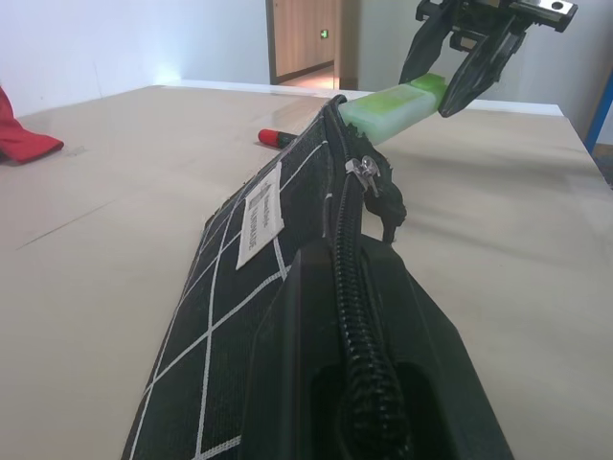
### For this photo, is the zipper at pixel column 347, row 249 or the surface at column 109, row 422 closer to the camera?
the zipper at pixel column 347, row 249

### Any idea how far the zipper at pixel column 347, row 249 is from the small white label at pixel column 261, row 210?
9.6 cm

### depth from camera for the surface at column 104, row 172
39.3 cm

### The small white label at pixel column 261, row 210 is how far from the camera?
16.8 cm

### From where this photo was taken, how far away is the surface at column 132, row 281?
23.0 cm

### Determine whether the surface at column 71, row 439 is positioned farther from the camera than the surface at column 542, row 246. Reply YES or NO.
NO

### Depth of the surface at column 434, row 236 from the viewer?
26.0 cm

